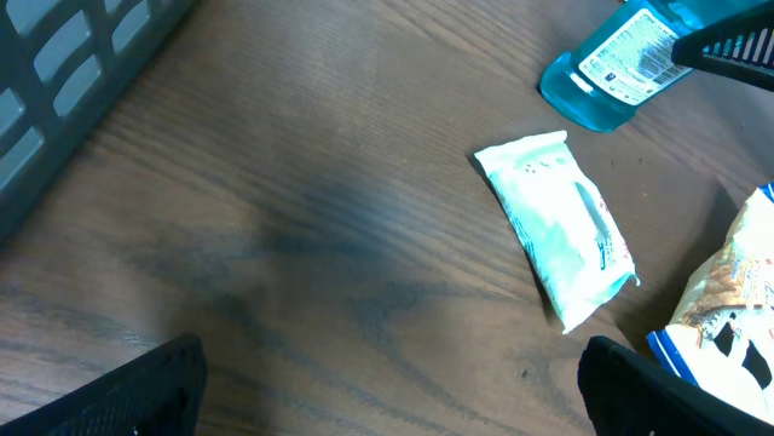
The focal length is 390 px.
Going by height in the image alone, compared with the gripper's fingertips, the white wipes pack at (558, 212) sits higher.
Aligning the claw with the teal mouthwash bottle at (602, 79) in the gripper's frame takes 15.6 cm to the right and 3.8 cm up.
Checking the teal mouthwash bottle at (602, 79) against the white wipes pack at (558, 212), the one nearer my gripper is the white wipes pack.
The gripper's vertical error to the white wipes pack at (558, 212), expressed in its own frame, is 2.9 cm down.
